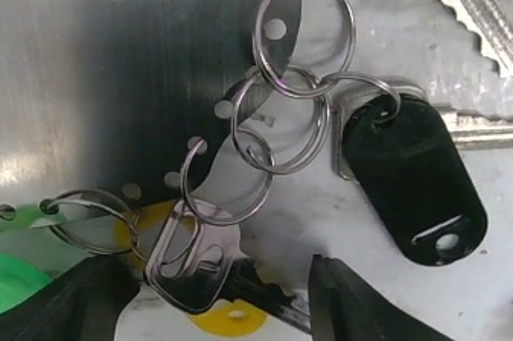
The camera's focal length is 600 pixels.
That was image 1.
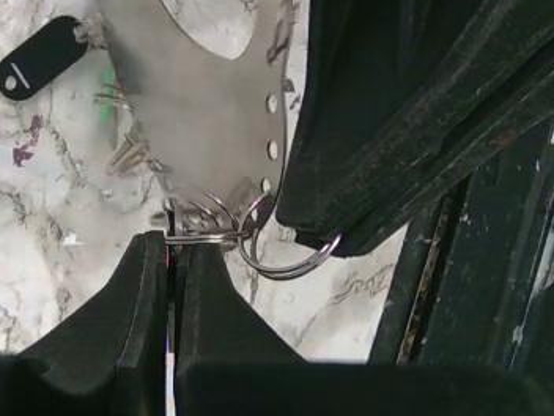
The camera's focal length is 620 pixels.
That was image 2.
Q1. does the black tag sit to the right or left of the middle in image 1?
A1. Right

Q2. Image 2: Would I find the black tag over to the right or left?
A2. Left

